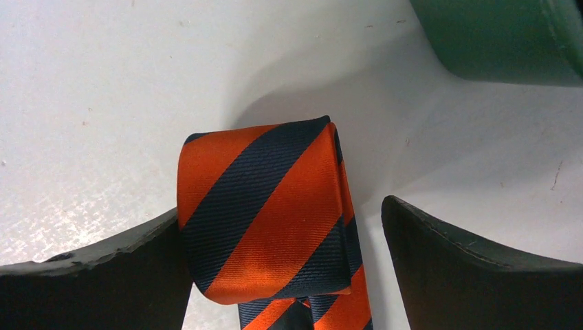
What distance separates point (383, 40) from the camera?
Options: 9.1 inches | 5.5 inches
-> 5.5 inches
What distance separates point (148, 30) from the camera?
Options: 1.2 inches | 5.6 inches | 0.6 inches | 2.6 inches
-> 5.6 inches
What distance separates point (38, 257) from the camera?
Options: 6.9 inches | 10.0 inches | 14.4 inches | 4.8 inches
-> 6.9 inches
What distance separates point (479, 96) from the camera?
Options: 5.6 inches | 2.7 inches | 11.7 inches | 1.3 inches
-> 5.6 inches
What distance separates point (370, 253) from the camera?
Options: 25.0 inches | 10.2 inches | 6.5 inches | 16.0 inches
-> 6.5 inches
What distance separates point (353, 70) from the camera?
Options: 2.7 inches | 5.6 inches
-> 5.6 inches
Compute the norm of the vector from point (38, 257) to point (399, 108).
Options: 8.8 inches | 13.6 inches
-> 8.8 inches
